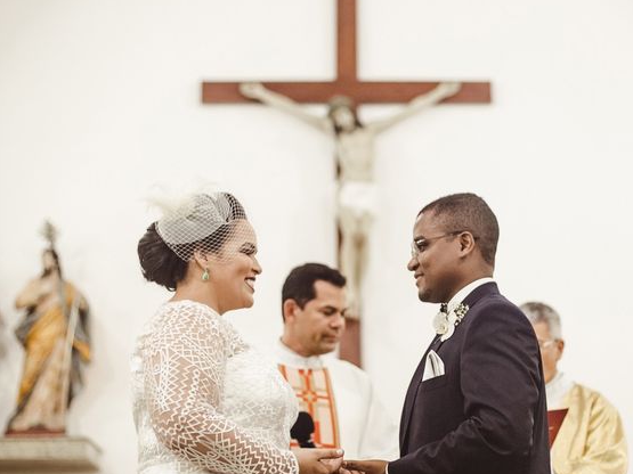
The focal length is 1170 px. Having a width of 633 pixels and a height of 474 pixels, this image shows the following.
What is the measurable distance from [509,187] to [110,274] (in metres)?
2.57

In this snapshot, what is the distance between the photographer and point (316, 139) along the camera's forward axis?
24.9ft

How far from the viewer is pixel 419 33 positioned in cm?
775

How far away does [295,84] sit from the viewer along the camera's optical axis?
760 cm

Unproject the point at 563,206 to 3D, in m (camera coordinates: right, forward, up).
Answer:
(1.56, 7.37, 0.19)

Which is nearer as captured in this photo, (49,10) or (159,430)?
(159,430)

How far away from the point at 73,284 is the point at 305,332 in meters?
2.41

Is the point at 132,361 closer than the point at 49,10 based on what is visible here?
Yes

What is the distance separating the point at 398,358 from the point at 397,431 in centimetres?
173

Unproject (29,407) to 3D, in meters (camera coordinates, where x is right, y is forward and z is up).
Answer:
(-1.65, 6.75, -0.98)

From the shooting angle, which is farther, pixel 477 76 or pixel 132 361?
pixel 477 76

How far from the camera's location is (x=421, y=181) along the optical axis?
7.49m

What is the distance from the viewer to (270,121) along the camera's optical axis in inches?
299

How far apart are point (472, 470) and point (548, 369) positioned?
2.36m

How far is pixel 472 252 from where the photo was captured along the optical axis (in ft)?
11.5

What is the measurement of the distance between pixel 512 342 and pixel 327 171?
14.5 ft

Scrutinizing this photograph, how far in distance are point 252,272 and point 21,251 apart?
13.8 feet

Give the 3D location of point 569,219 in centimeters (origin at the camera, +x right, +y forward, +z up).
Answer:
(159, 735, 11)

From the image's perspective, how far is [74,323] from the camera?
6901mm

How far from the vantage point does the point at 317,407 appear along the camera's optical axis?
210 inches

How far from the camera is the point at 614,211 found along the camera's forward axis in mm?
7355
